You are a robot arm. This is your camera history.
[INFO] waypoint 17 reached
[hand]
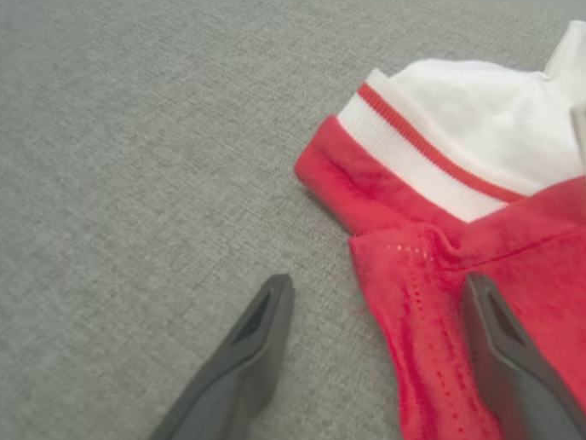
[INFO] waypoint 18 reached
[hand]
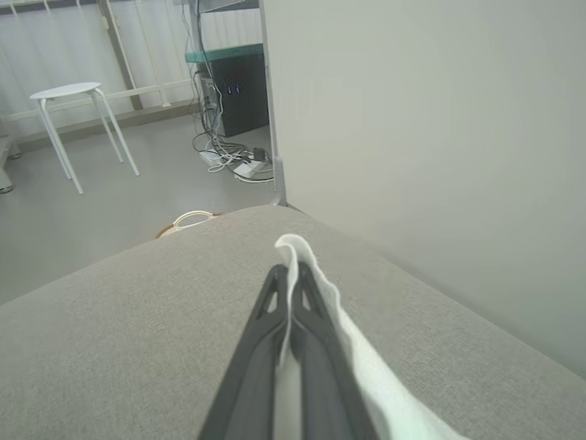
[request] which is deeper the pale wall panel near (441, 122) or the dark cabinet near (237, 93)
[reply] the dark cabinet
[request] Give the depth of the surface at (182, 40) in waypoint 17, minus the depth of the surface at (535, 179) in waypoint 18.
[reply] -288 mm
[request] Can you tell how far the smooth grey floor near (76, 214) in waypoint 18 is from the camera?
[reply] 1458 mm
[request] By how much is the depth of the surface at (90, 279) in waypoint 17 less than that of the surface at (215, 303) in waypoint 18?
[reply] 199 mm
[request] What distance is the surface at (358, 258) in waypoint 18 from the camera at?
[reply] 385 mm
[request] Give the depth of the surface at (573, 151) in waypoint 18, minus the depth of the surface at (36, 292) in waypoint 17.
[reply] 306 mm
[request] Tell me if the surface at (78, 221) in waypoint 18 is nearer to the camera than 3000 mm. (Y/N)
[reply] Y
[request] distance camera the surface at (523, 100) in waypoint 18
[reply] 448 mm
